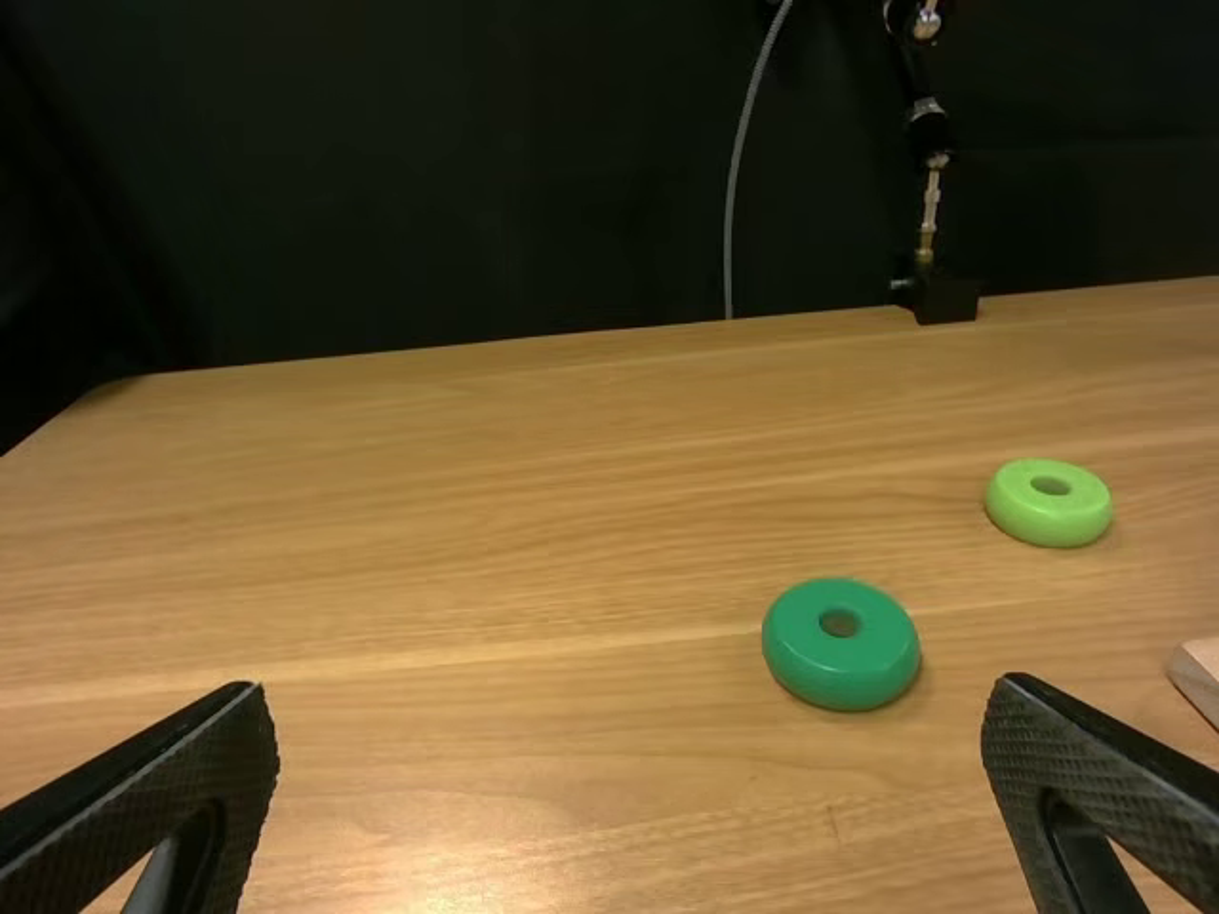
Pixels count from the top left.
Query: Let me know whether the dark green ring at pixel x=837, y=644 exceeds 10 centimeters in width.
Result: no
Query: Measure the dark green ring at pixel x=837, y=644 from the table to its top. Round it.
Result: about 2 centimeters
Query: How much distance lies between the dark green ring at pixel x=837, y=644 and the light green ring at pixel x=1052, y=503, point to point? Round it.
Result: about 14 centimeters
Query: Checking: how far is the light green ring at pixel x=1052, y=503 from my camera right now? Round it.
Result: about 33 centimeters
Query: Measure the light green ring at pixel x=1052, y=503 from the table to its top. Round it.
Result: about 2 centimeters
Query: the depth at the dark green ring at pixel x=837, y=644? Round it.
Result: about 27 centimeters
